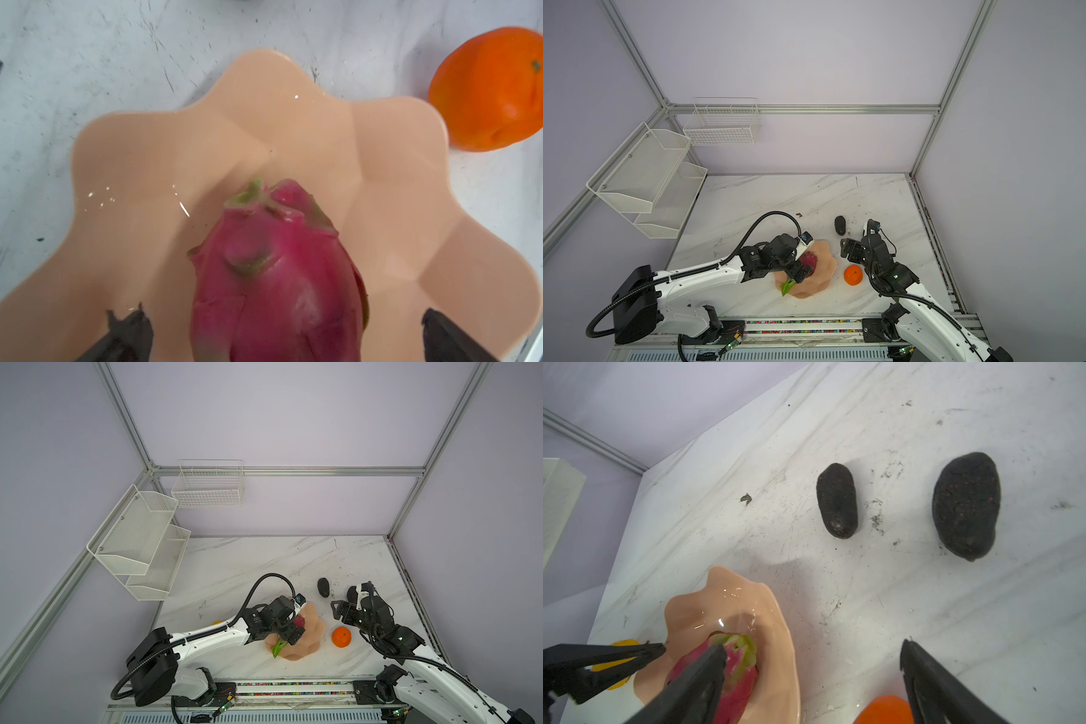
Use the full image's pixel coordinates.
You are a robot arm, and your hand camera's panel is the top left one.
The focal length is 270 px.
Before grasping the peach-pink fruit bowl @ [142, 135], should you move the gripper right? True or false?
False.
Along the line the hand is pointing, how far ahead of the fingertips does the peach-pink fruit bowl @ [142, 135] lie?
8.3 cm.
